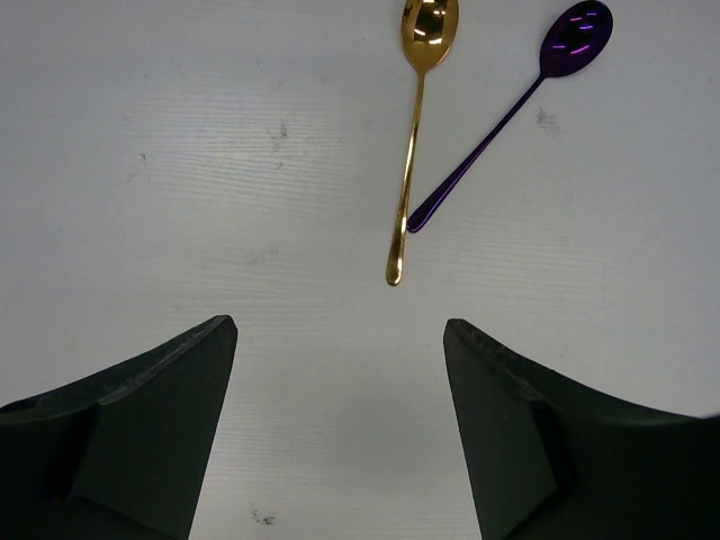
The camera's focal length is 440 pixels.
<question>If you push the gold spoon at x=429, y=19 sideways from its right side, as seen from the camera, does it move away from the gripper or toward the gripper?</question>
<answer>Toward the gripper</answer>
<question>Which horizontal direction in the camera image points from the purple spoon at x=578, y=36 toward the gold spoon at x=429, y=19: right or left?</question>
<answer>Left</answer>
